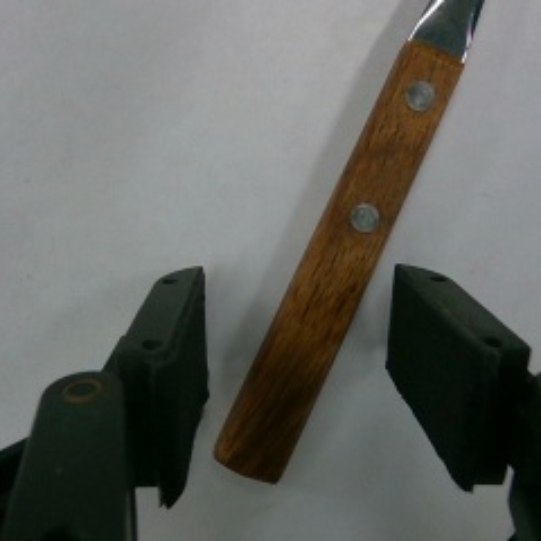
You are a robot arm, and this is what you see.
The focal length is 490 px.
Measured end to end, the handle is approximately 10 centimeters.
